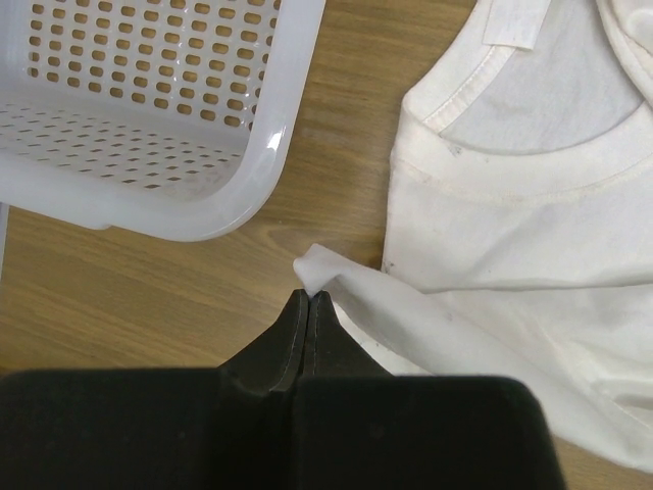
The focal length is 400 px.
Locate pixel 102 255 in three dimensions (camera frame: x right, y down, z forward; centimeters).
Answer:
(-15.6, 0.4, 27.3)

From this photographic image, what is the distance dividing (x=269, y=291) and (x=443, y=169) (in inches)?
4.94

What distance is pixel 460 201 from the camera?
0.706 ft

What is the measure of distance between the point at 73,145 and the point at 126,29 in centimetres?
10.4

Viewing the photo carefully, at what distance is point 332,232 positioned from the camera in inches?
9.35

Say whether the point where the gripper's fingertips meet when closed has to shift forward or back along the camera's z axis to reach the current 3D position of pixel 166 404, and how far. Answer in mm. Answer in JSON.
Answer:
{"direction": "back", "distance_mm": 117}

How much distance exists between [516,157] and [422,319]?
0.10 m

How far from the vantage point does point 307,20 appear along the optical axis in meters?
0.12

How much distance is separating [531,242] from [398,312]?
98 mm

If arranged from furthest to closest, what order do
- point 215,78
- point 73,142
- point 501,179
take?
point 215,78 > point 501,179 > point 73,142

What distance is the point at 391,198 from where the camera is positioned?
0.22 metres

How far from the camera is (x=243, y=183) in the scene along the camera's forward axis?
135 mm

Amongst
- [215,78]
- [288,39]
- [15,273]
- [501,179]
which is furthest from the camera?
[15,273]

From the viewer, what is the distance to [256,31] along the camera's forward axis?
0.732 ft

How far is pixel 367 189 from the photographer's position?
229 mm

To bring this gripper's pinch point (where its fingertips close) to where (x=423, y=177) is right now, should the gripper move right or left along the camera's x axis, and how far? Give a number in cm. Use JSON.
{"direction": "right", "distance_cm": 5.6}

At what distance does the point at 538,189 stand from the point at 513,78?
59 mm

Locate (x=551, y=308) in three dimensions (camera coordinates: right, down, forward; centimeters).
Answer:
(12.0, 3.2, 21.4)

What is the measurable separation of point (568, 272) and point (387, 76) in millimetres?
144

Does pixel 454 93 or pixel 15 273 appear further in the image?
pixel 15 273

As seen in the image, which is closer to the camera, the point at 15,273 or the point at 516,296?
the point at 516,296

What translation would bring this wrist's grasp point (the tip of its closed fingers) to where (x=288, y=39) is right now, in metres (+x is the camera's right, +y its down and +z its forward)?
(-0.006, -0.085, -0.025)

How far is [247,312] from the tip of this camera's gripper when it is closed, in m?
0.12

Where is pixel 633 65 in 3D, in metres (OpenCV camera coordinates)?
(0.145, -0.088, 0.189)

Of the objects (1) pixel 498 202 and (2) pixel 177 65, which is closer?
(1) pixel 498 202

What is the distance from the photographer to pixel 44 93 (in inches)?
9.93

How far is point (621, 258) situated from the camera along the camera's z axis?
0.676 ft
